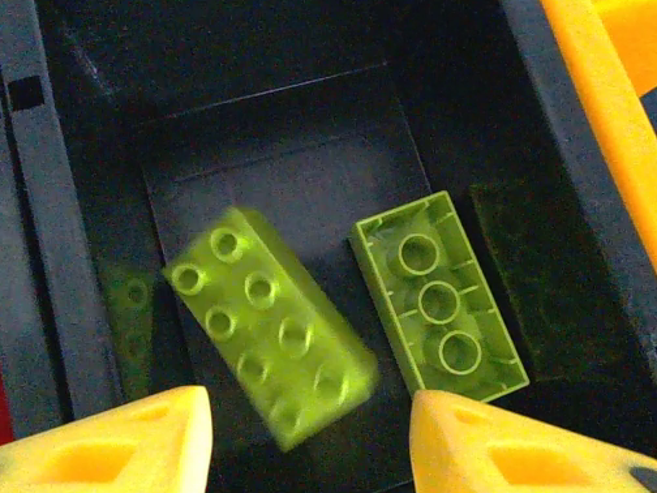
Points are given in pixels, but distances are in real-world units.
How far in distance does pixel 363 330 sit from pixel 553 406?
0.061 meters

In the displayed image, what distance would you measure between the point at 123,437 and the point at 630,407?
10.7 cm

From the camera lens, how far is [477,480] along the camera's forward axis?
6.4cm

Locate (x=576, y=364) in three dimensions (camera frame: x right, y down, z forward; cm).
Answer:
(6.3, 3.0, 13.3)

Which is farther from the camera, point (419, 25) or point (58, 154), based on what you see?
point (419, 25)

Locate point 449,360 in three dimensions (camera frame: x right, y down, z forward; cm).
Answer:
(3.6, 3.4, 15.8)

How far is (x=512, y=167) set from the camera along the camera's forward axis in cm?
13.4

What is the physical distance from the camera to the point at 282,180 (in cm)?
18.2

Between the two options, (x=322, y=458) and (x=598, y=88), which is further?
(x=322, y=458)

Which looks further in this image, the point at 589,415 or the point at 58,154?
the point at 589,415

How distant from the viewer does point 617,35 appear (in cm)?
20.6

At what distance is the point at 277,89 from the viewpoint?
0.614 ft

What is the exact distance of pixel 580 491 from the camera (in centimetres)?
6.2

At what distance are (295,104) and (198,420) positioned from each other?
0.430 feet

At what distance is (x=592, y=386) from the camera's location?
0.425 feet

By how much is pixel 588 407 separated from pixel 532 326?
0.026m

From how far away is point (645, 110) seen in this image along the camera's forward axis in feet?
0.597
